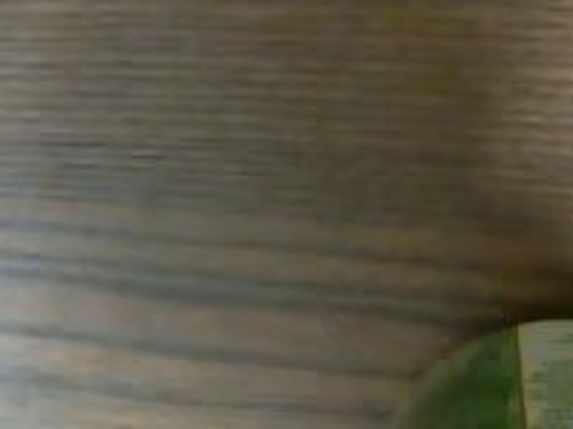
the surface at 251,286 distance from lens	6.8 inches.
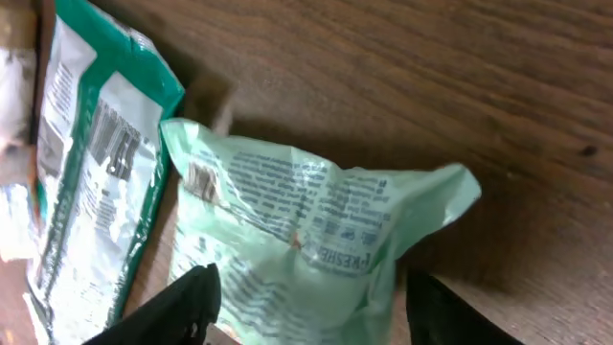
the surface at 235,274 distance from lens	4.3 inches.
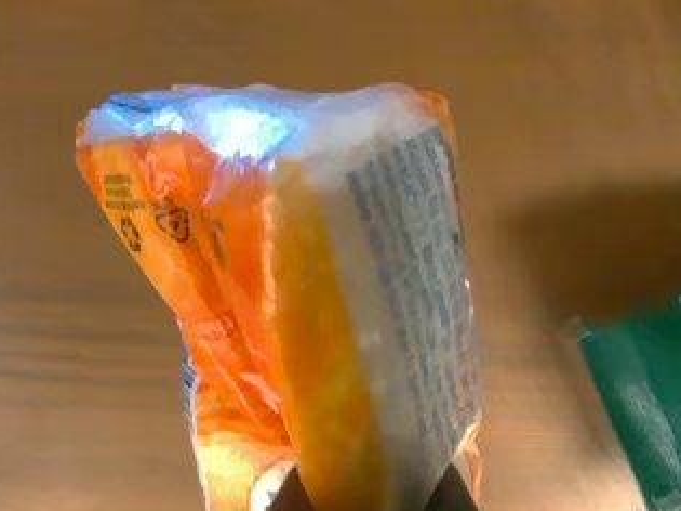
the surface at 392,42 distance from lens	11.8 inches.
